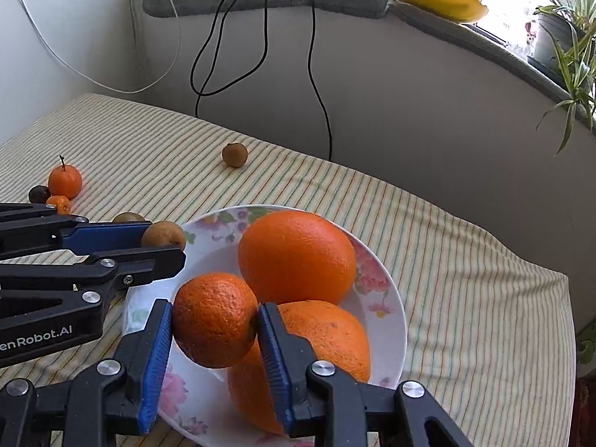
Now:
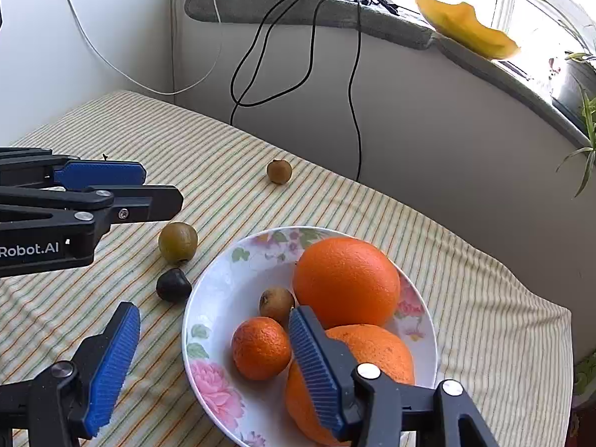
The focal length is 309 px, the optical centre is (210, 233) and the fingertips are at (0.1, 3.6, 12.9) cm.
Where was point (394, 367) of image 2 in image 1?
[338, 345]
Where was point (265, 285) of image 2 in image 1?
[212, 269]
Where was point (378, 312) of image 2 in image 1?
[327, 287]
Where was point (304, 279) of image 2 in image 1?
[244, 257]
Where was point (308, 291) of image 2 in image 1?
[249, 270]
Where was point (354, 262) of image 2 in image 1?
[295, 235]
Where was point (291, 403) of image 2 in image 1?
[237, 390]
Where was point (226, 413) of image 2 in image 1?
[167, 398]
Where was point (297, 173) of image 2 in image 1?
[255, 155]
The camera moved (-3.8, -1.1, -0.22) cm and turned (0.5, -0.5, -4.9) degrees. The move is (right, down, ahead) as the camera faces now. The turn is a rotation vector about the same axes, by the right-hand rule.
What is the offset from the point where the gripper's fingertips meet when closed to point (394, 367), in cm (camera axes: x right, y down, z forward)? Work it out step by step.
Same point in image 1: (338, 345)
Lens distortion: too large to triangulate
Depth by eye ≈ 11.6 cm
Right of the camera ≈ 8.6 cm
Down from the camera ≈ 6.3 cm
Offset = (right, down, depth) − fingertips = (8.6, 6.3, 11.6) − (0.1, 3.6, 12.9) = (8.5, 2.7, -1.3) cm
Would the fingertips close on that exact spot? no
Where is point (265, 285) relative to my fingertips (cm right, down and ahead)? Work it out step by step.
Same point in image 1: (212, 269)
Lens distortion: small
With the camera's turn undone = (212, 269) rotated by (-0.5, 0.5, 4.9) degrees = (211, 272)
Disparity in x = 211 − 265 = -54 px
Pixels from centre = 211 − 210 = 1 px
Depth = (focal length × move right − pixels from centre × move ahead) / disparity = (309 × (-3.8) − 1 × (-0.22)) / (-54) = (-1174.2 − (-0.22)) / (-54) = -1173.98 / (-54) = 21.7 cm
Right of the camera ≈ 3.9 cm
Down from the camera ≈ 3.8 cm
Offset = (right, down, depth) − fingertips = (3.9, 3.8, 21.7) − (0.1, 3.6, 12.9) = (3.8, 0.2, 8.8) cm
Would the fingertips close on that exact spot? no
